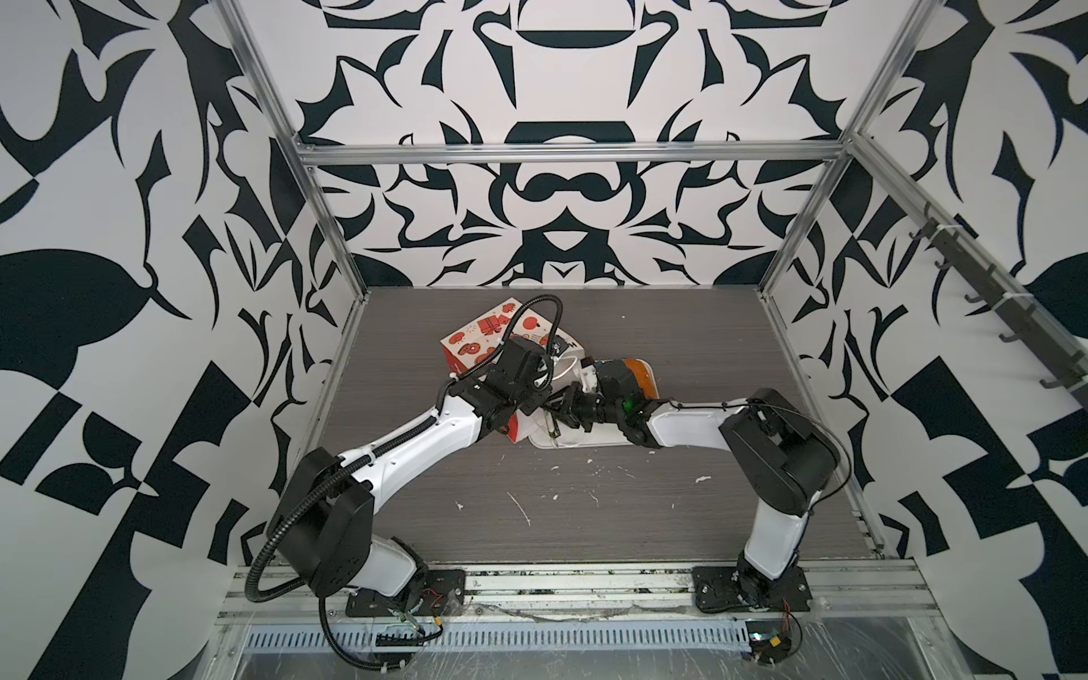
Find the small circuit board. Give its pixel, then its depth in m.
(765, 638), 0.719 m
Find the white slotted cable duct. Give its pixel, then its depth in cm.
(498, 634), 71.4 cm
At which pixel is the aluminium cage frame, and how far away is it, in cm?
(842, 148), 93.4 cm
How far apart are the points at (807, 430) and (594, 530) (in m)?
0.458
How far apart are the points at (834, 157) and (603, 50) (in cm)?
56.9
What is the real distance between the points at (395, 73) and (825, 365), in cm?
113.9
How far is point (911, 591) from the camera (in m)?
0.764
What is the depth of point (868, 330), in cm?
88.2
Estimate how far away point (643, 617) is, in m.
0.731
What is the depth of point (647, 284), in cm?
128.0
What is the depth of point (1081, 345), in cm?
53.9
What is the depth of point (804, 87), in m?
0.863
